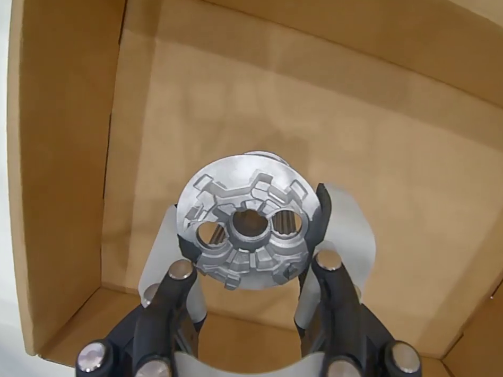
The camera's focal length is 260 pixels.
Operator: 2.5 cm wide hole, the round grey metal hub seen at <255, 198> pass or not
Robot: no
